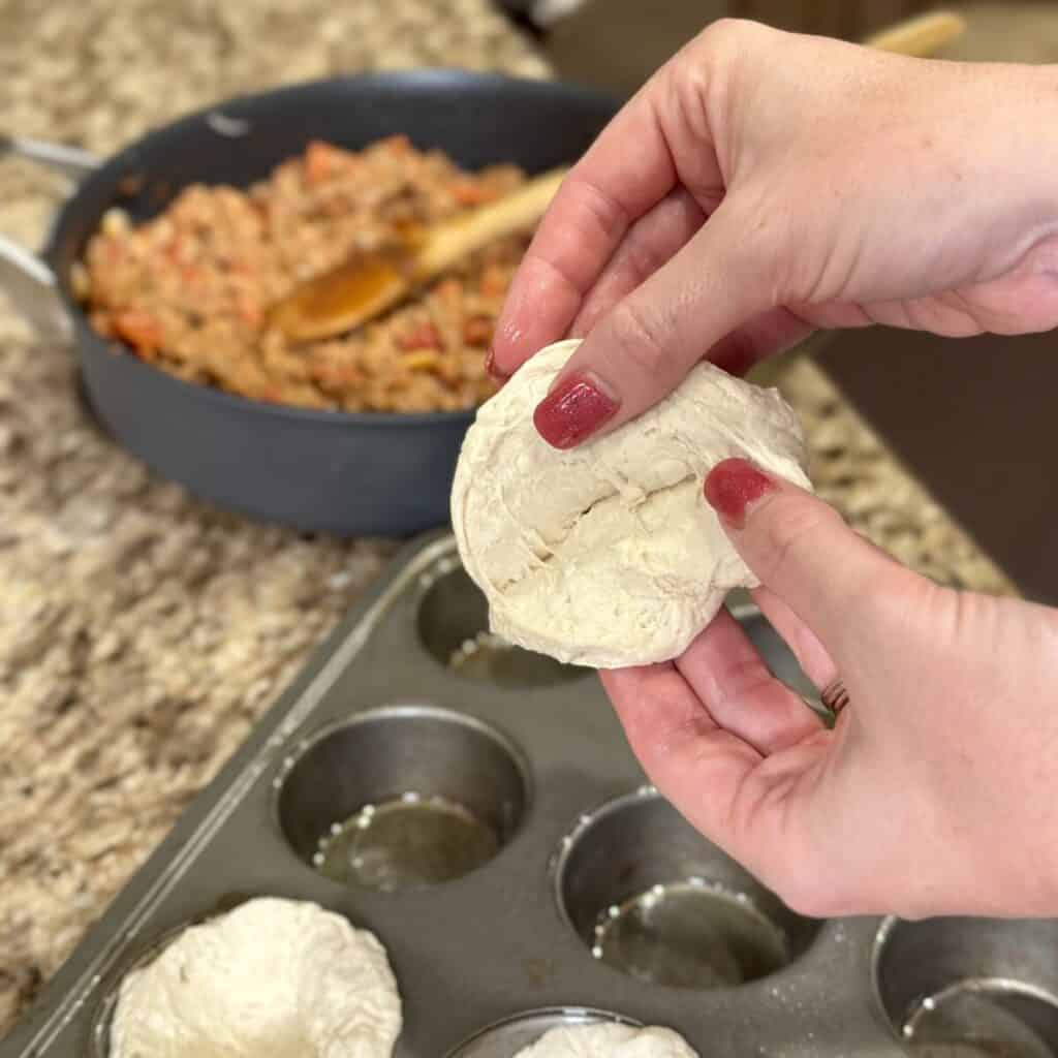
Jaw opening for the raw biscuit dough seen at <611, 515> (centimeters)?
8.3 centimeters.
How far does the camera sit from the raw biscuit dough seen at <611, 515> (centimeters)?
53.1 centimeters.
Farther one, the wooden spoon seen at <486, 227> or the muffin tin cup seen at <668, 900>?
The wooden spoon.
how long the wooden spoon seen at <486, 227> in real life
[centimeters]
24.3 centimeters.
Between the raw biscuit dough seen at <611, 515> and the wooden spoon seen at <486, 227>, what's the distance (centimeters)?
18.1 centimeters.
